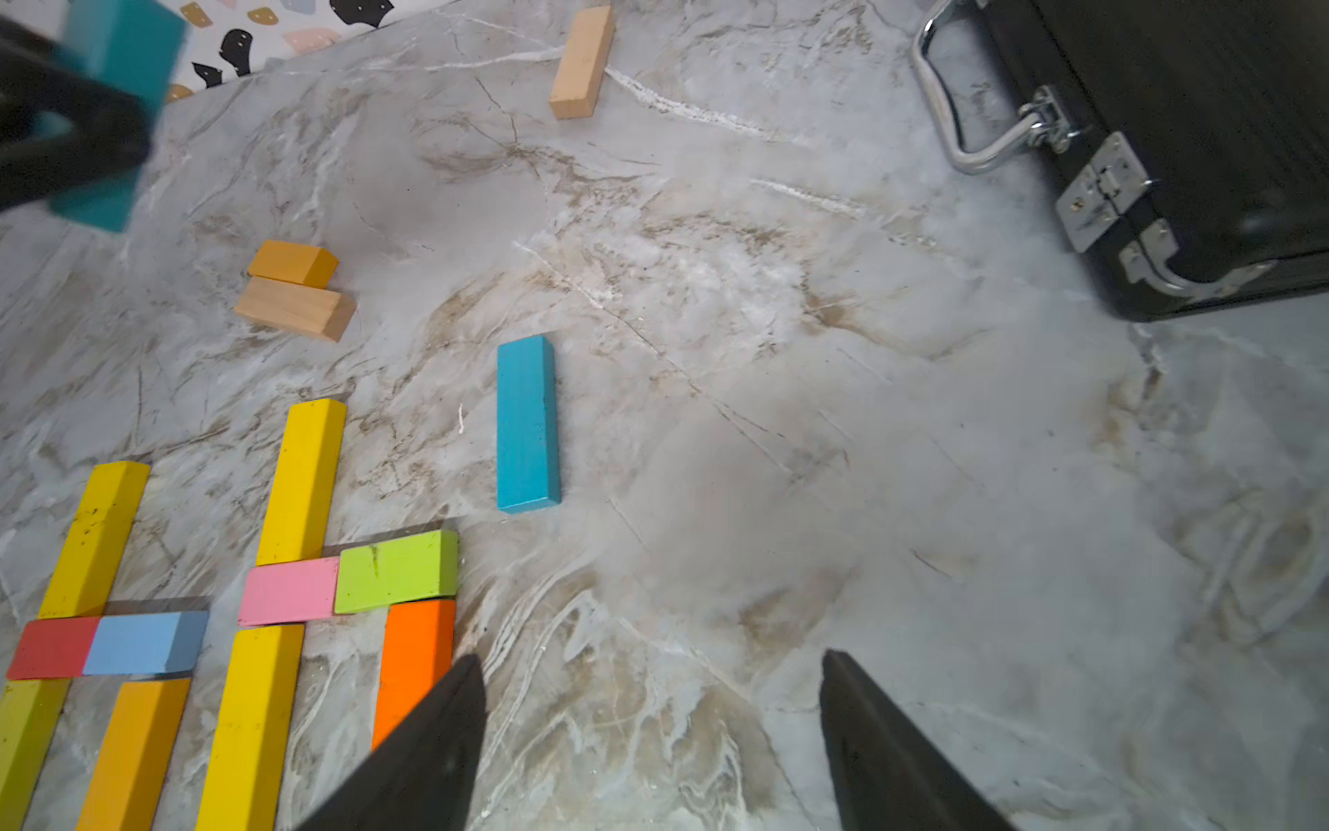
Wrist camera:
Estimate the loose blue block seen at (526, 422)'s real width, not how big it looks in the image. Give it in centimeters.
3.3 cm
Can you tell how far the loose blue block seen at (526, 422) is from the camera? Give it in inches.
9.7 in
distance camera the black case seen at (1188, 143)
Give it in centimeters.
16.9 cm
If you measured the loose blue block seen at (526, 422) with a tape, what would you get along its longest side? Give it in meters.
0.091 m
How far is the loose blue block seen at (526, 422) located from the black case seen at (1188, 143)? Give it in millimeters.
289 mm
